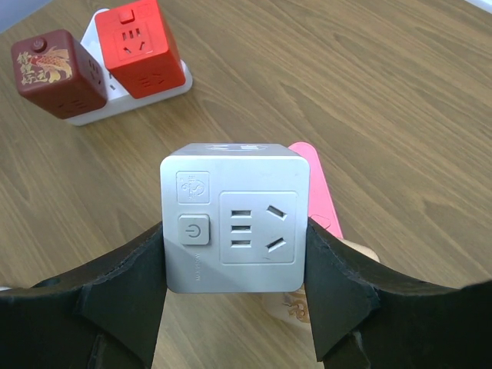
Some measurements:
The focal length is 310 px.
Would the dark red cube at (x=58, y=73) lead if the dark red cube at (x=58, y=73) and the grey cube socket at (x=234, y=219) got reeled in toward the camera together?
no
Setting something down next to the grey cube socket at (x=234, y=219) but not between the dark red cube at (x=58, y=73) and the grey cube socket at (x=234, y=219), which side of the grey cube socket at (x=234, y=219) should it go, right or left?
right
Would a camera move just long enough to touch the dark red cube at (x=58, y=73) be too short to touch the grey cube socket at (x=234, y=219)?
no
